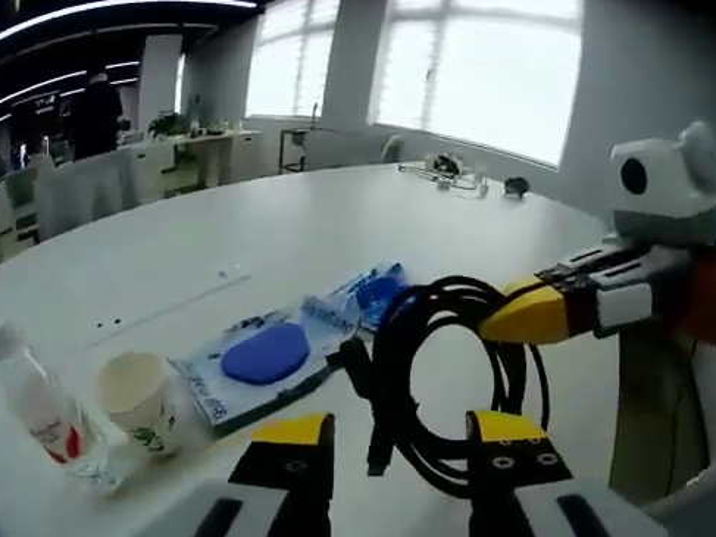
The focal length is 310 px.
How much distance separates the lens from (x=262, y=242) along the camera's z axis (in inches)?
24.03

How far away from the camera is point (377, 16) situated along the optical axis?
2194mm

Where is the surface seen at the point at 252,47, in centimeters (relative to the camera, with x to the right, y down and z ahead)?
(-167.4, -319.8, 350.8)

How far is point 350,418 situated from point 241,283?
289 mm

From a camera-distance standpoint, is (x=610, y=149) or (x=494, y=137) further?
(x=494, y=137)

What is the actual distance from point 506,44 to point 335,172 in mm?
1755

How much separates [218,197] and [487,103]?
6.686ft

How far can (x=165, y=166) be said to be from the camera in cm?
448.5

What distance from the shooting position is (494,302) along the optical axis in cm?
15.7

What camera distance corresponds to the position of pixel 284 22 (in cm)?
302.4

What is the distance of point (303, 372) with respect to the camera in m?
0.312

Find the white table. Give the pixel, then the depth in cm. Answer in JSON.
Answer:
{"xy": [143, 259], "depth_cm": 50.8}

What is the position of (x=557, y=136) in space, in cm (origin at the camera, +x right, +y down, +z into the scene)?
(135.6, -95.2, 168.9)

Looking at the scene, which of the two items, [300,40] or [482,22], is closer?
[482,22]

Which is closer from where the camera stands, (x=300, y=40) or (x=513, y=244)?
(x=513, y=244)

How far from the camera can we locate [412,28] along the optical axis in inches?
82.56

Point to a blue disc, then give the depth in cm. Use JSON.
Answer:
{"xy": [260, 362], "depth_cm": 31.7}

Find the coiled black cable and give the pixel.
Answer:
(453, 378)

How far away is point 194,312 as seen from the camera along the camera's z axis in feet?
1.295

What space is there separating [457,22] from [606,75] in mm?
1244
